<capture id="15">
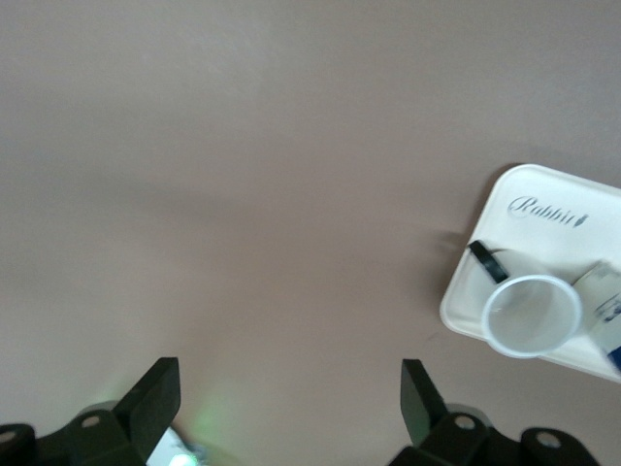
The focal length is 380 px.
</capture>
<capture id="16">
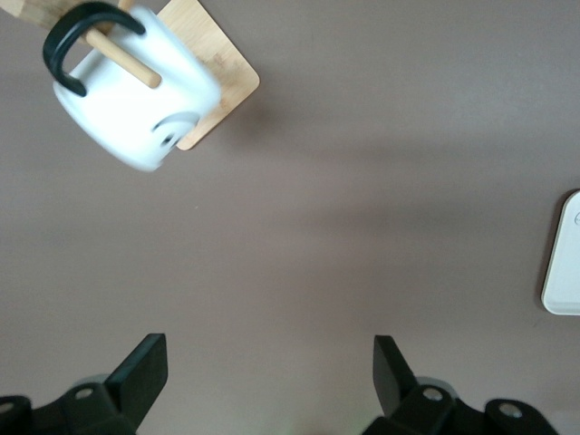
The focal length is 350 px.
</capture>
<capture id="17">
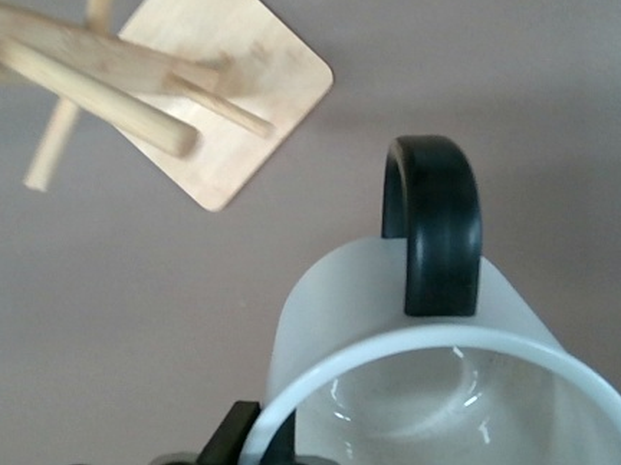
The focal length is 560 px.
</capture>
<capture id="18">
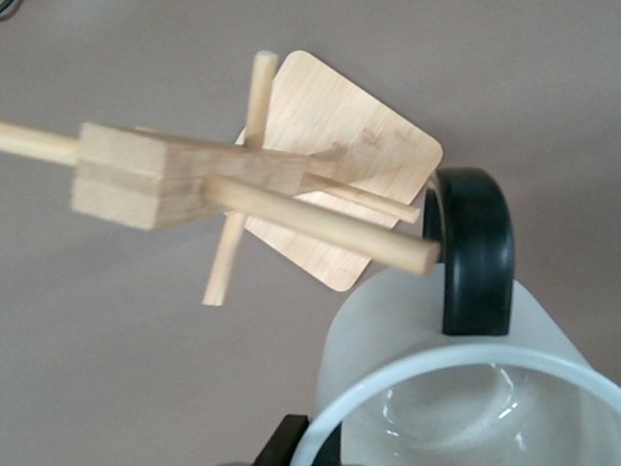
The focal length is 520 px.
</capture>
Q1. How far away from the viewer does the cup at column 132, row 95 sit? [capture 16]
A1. 23.2 cm.

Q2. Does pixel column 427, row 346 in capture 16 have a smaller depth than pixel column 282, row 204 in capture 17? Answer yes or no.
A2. No.

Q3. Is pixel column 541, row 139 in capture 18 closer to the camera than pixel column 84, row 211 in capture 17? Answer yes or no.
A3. Yes.

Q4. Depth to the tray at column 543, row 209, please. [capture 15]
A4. 42.7 cm.

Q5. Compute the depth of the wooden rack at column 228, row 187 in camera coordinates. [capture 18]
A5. 17.7 cm.

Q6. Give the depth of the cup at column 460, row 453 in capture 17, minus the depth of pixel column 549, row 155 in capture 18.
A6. -24.7 cm.

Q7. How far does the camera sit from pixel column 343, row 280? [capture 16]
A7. 59.8 cm.

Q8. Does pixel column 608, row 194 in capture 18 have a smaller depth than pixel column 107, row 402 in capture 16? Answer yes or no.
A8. No.

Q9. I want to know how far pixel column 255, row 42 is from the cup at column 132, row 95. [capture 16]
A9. 32.7 cm.

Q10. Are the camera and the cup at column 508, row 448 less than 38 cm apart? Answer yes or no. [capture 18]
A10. Yes.

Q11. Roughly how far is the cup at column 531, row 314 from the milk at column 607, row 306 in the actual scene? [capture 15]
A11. 7.2 cm.

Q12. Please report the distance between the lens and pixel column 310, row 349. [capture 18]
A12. 49.8 cm.

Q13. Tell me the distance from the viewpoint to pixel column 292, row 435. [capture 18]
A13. 14.2 cm.

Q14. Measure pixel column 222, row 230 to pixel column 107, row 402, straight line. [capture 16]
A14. 48.0 cm.

